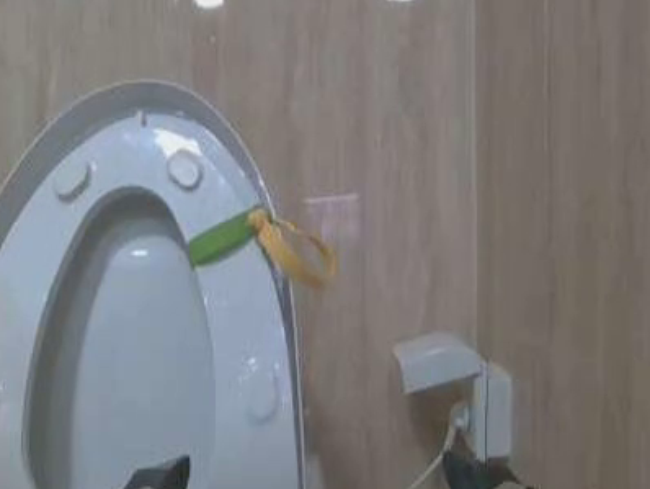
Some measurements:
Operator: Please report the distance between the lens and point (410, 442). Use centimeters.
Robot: 86.3 centimeters from the camera.
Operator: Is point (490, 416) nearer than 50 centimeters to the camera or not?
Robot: no
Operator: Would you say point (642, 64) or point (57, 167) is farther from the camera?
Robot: Point (57, 167) is further.
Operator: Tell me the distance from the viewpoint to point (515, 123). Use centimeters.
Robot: The depth is 74.7 centimeters.
